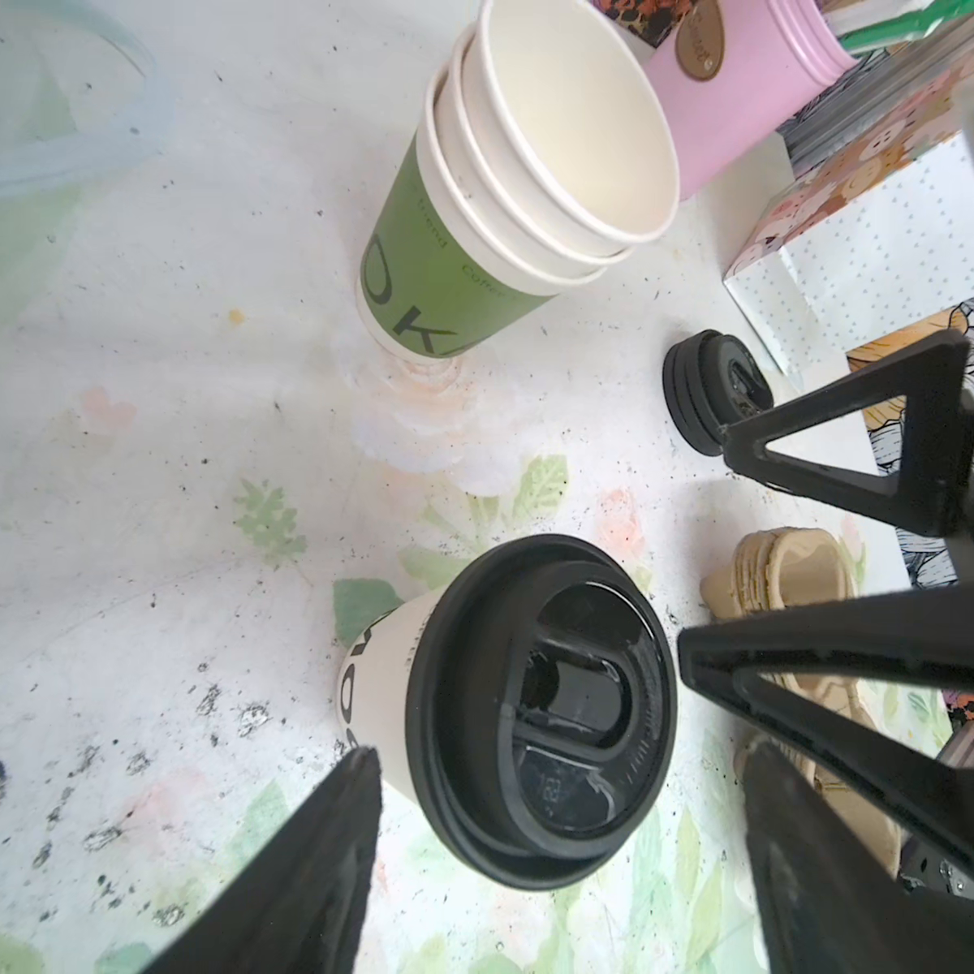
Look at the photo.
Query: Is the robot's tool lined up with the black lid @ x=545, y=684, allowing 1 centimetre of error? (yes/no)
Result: No.
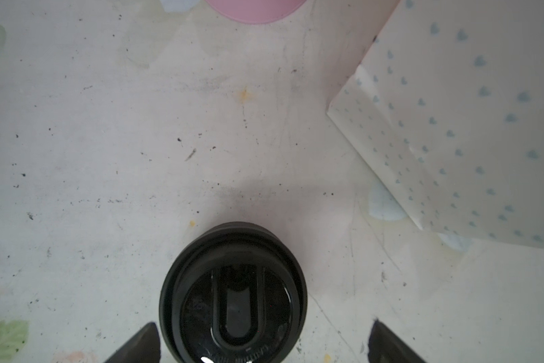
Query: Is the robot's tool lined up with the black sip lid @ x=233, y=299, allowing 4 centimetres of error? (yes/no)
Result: Yes.
